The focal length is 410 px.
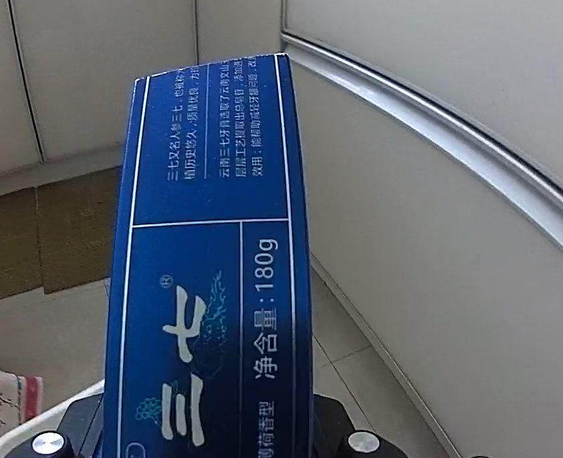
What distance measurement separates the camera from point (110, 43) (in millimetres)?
772

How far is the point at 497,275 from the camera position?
1.114ft

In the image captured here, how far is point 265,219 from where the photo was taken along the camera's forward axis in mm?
84

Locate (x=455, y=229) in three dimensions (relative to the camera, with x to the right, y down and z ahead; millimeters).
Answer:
(172, -3, 380)

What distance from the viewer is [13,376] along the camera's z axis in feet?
0.953

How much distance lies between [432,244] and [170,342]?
15.11 inches

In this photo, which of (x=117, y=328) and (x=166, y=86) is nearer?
(x=117, y=328)

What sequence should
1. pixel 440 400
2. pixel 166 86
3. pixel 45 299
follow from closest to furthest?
pixel 166 86
pixel 440 400
pixel 45 299

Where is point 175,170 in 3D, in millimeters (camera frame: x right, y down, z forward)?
(-23, -13, 88)

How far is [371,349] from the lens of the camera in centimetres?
63.1

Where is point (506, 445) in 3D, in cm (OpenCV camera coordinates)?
(24.7, 21.2, 34.0)

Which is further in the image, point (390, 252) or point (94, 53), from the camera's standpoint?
point (94, 53)

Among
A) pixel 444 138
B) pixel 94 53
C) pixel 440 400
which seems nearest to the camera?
pixel 444 138

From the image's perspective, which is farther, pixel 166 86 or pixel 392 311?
pixel 392 311

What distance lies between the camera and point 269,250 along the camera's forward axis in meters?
0.082

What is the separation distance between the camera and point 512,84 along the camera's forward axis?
0.924 ft

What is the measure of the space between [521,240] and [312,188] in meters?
0.349

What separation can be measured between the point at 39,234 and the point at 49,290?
0.583 feet

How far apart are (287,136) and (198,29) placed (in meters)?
0.890

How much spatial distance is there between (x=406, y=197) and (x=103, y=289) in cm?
52.8

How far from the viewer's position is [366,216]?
1.671ft

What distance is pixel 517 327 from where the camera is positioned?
1.064ft
